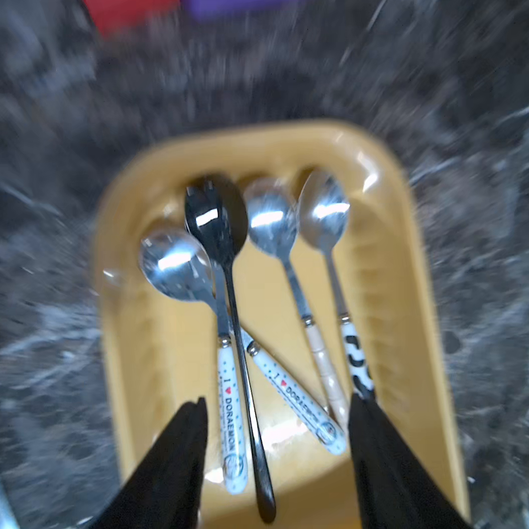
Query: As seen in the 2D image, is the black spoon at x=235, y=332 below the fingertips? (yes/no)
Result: No
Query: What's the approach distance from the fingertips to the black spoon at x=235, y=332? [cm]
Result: 10.4 cm
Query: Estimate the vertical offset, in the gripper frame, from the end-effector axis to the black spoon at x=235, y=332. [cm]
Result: 7.1 cm down
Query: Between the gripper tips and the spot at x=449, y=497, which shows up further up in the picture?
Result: The gripper tips
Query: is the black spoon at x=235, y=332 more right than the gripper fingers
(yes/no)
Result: No
